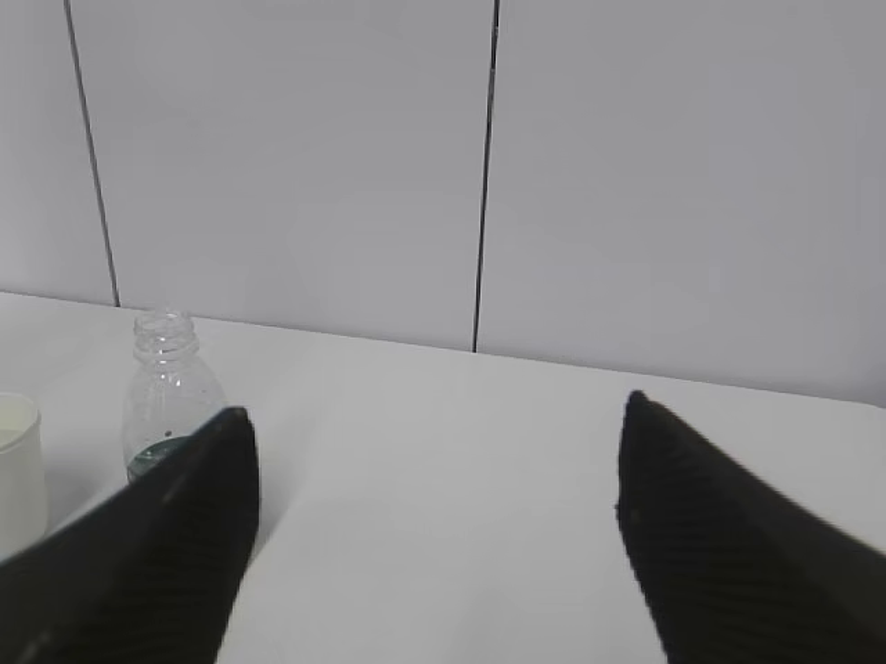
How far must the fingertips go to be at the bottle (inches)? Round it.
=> approximately 11 inches
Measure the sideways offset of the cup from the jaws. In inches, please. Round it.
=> 10 inches left
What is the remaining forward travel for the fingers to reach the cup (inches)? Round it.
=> approximately 10 inches
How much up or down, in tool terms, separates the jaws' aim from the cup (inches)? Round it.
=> 8 inches down
